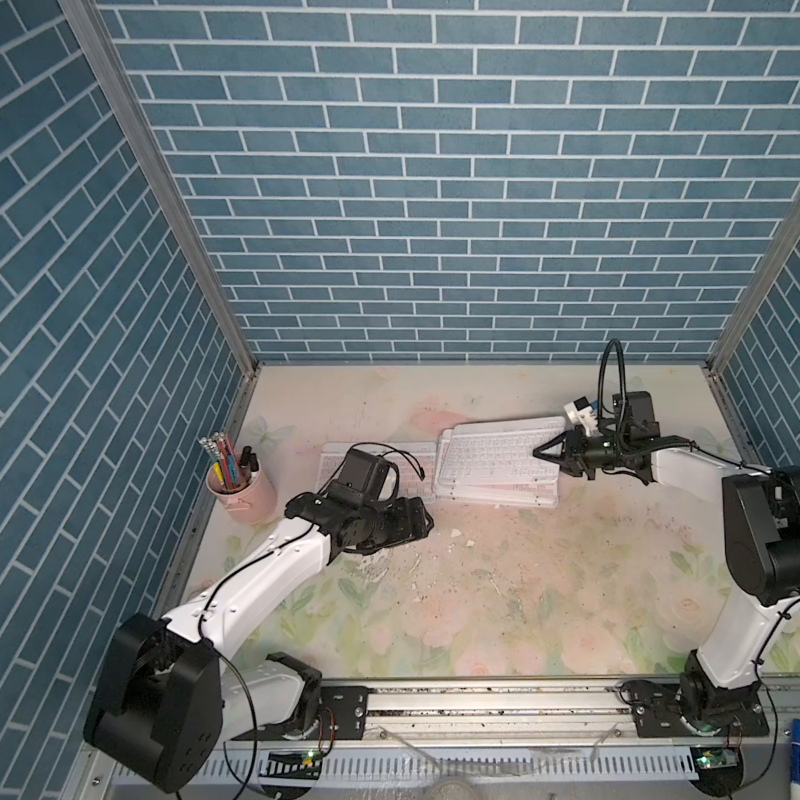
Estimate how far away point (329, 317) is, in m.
1.164
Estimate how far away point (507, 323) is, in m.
1.176
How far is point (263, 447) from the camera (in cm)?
107.4
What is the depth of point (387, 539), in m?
0.743
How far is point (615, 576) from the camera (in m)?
0.898
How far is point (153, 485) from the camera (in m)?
0.880
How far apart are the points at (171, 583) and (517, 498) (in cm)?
68.1
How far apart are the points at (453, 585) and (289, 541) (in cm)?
41.7
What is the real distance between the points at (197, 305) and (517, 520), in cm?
81.5
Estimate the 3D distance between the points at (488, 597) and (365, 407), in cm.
51.4
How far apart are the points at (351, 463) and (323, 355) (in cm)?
66.3
